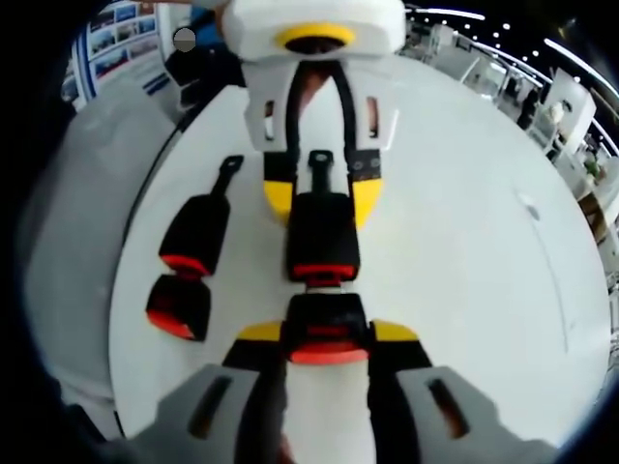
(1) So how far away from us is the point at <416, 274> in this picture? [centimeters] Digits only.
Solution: 16.1
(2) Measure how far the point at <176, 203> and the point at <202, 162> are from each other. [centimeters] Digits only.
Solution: 7.3
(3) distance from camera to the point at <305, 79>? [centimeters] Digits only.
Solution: 10.3
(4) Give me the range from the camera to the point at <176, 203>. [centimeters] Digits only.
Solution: 19.9
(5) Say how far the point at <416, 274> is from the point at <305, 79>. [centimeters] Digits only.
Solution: 17.3
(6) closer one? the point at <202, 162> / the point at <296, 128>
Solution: point at <296, 128>
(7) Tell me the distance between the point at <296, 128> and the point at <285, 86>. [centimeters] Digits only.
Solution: 3.1
